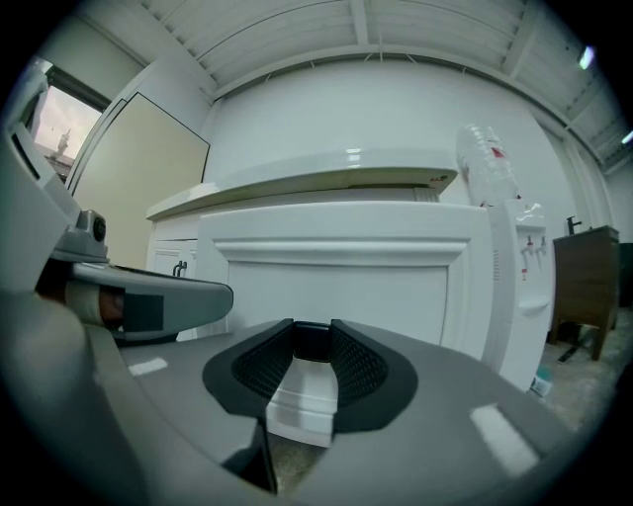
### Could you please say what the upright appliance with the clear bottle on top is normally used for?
Dispensing drinking water

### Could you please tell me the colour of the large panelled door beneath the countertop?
White

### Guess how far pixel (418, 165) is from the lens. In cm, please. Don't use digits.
Twenty centimetres

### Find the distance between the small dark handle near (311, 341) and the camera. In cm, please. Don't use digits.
Eleven centimetres

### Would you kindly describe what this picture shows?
A wide-angle view past a grey and black gripper shows white cabinetry with a drawer or door front, a dispenser with a large clear bottle on top, and a brown piece of furniture to the right.

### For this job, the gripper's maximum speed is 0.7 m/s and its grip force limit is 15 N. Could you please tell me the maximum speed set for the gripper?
0.7 m/s

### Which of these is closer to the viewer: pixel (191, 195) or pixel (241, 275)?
Pixel (241, 275)

